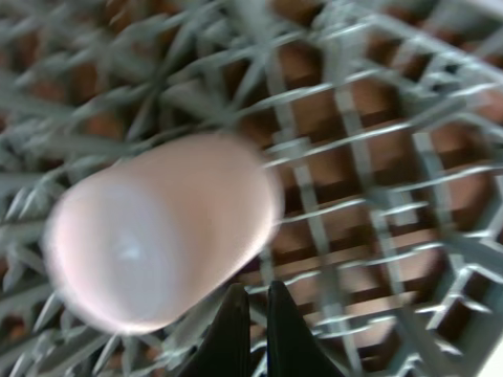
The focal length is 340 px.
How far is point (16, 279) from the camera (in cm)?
25.3
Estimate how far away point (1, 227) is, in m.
0.25
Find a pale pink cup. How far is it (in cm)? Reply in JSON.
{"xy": [161, 224], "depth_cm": 10.8}
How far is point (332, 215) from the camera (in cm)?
21.7
